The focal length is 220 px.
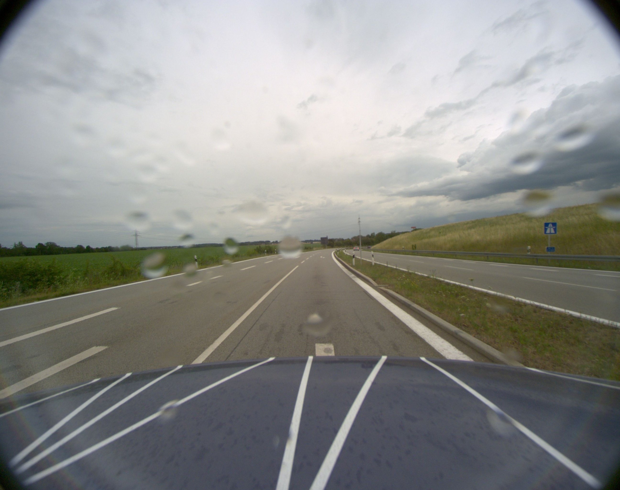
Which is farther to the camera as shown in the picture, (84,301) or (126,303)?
(84,301)

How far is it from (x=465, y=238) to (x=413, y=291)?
31.1m

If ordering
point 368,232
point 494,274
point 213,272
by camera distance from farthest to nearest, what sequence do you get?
point 368,232
point 213,272
point 494,274

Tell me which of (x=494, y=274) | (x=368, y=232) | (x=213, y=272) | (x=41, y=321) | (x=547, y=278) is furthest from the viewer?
(x=368, y=232)

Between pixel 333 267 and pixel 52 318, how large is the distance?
13391 mm

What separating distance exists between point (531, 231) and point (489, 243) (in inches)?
192

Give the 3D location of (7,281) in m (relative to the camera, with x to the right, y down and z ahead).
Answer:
(-13.03, 1.46, 9.35)

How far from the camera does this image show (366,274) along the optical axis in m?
11.6

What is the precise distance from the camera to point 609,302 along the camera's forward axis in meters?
5.67

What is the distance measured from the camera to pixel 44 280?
1002 centimetres

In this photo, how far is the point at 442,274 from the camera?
11402 mm

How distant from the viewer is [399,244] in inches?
1983

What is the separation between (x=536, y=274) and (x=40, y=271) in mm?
23997

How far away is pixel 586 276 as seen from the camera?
33.2 feet

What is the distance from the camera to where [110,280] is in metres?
11.0

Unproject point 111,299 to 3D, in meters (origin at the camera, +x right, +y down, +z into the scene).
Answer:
(-6.81, 1.78, 7.43)

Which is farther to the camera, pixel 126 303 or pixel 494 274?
pixel 494 274

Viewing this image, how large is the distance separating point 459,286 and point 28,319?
13.1 metres

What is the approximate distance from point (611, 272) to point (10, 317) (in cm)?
2426

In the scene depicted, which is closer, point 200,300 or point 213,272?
point 200,300

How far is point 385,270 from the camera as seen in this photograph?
12.9 meters

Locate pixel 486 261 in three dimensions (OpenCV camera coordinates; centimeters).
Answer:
(1497, 119, 1855)

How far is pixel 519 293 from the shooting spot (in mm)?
6814
